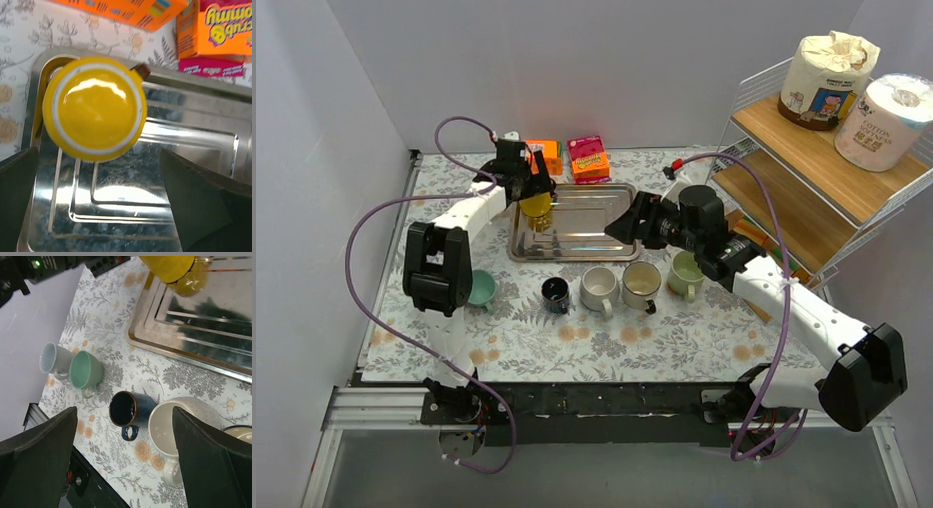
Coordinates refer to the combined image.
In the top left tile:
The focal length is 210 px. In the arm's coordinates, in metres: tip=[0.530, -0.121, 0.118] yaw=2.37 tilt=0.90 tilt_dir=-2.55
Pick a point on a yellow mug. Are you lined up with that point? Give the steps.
Yellow mug: at (94, 115)
Going straight down, the gripper lands at: (96, 151)
Gap right in the image ~ -0.001 m
Gap up in the image ~ 0.027 m
Image right, in the arm's axes = (cos(yaw), sin(yaw)) = (cos(2.37), sin(2.37)) = (-0.717, 0.697)
Image up, in the arm's axes = (-sin(yaw), cos(yaw)) = (-0.697, -0.717)
Move = gap right * image right + gap up * image up = -0.001 * (-0.717, 0.697) + 0.027 * (-0.697, -0.717) = (-0.018, -0.020) m
New position = tip + move = (0.530, -0.121) + (-0.018, -0.020) = (0.512, -0.141) m
Length of the move = sqrt((-0.018)**2 + (-0.020)**2) = 0.027 m
Lined up (within 0.02 m)? 0.027 >= 0.02, so no
